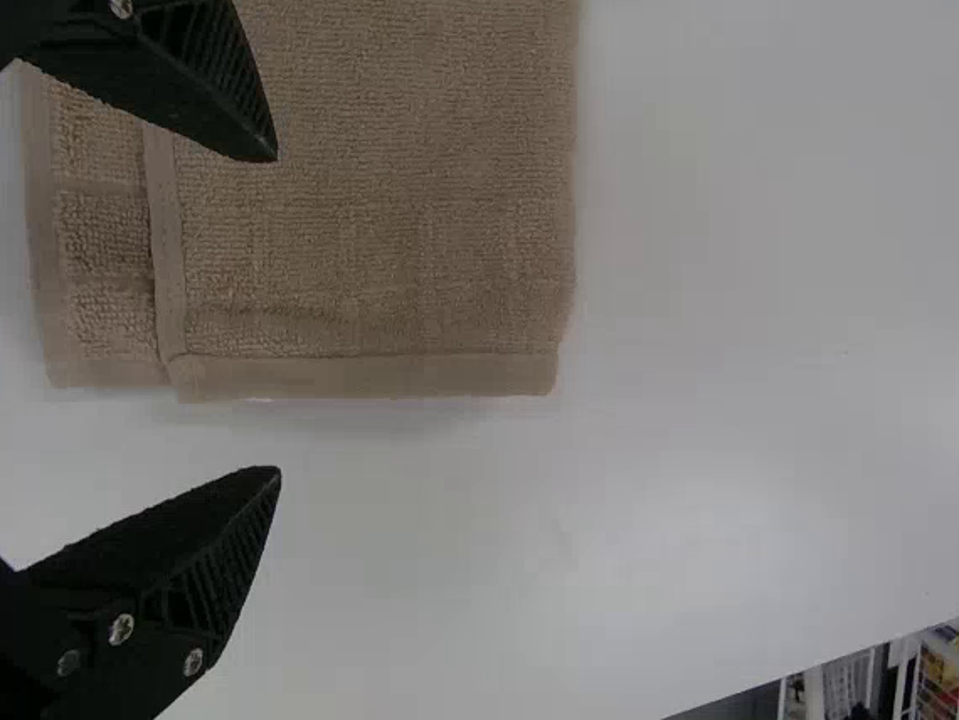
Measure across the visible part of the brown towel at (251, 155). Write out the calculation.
Actual span ≈ 18.4 cm
Opposite edges: (49, 155), (569, 155)
Span in the image = 569 - 49 = 520 px
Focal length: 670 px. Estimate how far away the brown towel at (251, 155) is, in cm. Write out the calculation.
Depth = focal length × actual span / span in the image = 670 × 18.4 / 520 = 23.7 cm
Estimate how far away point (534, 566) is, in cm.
31.2
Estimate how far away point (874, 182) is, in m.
0.34
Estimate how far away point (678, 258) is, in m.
0.31
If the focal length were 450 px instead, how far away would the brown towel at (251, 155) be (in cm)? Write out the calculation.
Depth = focal length × actual span / span in the image = 450 × 18.4 / 520 = 15.9 cm
